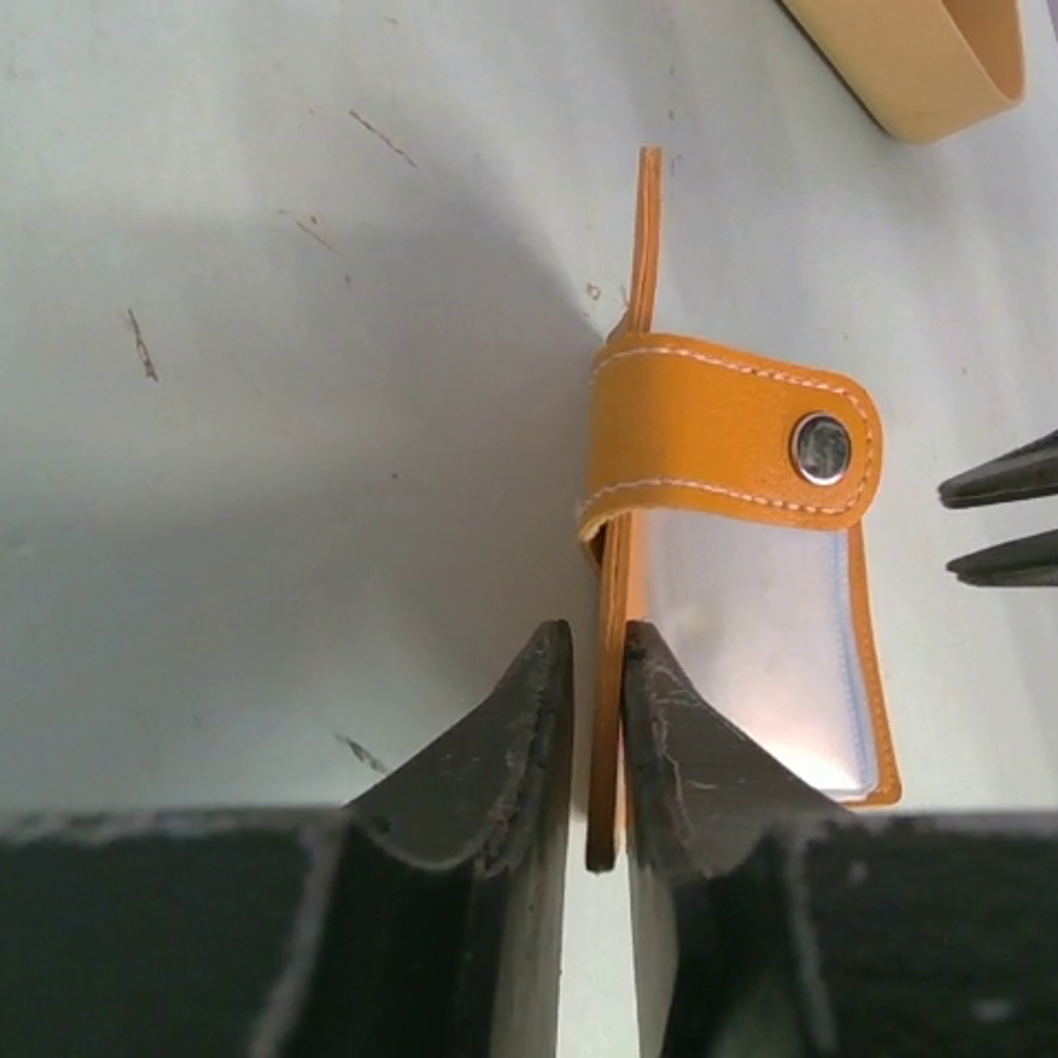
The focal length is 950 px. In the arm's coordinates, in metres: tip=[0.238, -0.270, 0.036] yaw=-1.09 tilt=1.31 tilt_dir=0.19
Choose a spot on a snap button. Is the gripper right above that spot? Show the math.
Snap button: at (821, 450)
Where the gripper would land: (467, 668)
Error right in the picture ~ -0.002 m
Error up in the picture ~ 0.020 m
Picture right, in the arm's axes = (cos(yaw), sin(yaw)) = (cos(-1.09), sin(-1.09)) = (0.462, -0.887)
Picture up, in the arm's axes = (-sin(yaw), cos(yaw)) = (0.887, 0.462)
Move = error right * picture right + error up * picture up = -0.002 * (0.462, -0.887) + 0.020 * (0.887, 0.462) = (0.017, 0.011) m
Goal = tip + move = (0.238, -0.270) + (0.017, 0.011) = (0.255, -0.259) m
Distance to move = sqrt(0.017**2 + 0.011**2) = 0.02025 m
Lined up (within 0.02 m)? 0.02025 >= 0.02, so no
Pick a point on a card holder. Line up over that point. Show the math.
Card holder: at (704, 441)
Where the gripper would land: (467, 668)
Error right in the picture ~ -0.019 m, after correcting for the viewing angle (in raw pixels, the point is right of the landing spot)
Error up in the picture ~ 0.018 m
Picture right, in the arm's axes = (cos(yaw), sin(yaw)) = (cos(-1.09), sin(-1.09)) = (0.462, -0.887)
Picture up, in the arm's axes = (-sin(yaw), cos(yaw)) = (0.887, 0.462)
Move = error right * picture right + error up * picture up = -0.019 * (0.462, -0.887) + 0.018 * (0.887, 0.462) = (0.007, 0.025) m
Goal = tip + move = (0.238, -0.270) + (0.007, 0.025) = (0.245, -0.245) m
Distance to move = sqrt(0.007**2 + 0.025**2) = 0.026 m
Lined up before moving (within 0.02 m)? 0.026 >= 0.02, so no
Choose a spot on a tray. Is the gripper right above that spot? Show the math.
Tray: at (915, 56)
Where the gripper would land: (467, 668)
Error right in the picture ~ 0.148 m
Error up in the picture ~ 0.216 m
Picture right, in the arm's axes = (cos(yaw), sin(yaw)) = (cos(-1.09), sin(-1.09)) = (0.462, -0.887)
Picture up, in the arm's axes = (-sin(yaw), cos(yaw)) = (0.887, 0.462)
Move = error right * picture right + error up * picture up = 0.148 * (0.462, -0.887) + 0.216 * (0.887, 0.462) = (0.260, -0.031) m
Goal = tip + move = (0.238, -0.270) + (0.260, -0.031) = (0.498, -0.301) m
Distance to move = sqrt(0.260**2 + (-0.031)**2) = 0.262 m
Lined up (within 0.02 m)? 0.262 >= 0.02, so no
